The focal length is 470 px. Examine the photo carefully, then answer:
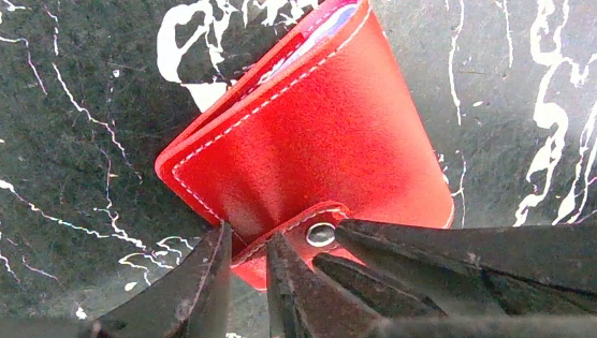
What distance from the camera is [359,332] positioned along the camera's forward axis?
0.07 meters

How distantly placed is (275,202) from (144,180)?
0.130 feet

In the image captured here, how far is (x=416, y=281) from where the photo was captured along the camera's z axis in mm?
125

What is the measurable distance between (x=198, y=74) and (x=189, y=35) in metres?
0.01

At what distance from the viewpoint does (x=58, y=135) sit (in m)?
0.11

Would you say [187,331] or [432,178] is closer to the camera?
[187,331]

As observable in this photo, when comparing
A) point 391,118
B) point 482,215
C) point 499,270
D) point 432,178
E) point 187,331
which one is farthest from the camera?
point 482,215

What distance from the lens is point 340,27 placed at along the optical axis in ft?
0.40

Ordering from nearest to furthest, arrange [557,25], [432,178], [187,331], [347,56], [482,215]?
[187,331]
[347,56]
[432,178]
[557,25]
[482,215]

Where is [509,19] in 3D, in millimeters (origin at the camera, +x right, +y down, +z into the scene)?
(77, -55, 180)

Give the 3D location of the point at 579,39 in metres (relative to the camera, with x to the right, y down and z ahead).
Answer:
(0.119, -0.055, 0.209)

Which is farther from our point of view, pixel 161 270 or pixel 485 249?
pixel 161 270

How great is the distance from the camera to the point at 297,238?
0.15m

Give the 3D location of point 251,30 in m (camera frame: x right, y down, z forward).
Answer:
(-0.013, -0.038, 0.128)

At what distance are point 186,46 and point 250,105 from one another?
0.02 meters

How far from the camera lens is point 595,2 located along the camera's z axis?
20.2 centimetres

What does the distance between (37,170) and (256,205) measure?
0.202ft

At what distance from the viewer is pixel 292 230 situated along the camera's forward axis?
146 mm

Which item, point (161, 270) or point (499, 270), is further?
point (161, 270)

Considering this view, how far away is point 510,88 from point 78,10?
0.17 metres

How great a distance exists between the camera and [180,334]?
2.66 inches

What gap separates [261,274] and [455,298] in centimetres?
6.9

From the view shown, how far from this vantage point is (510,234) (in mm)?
99
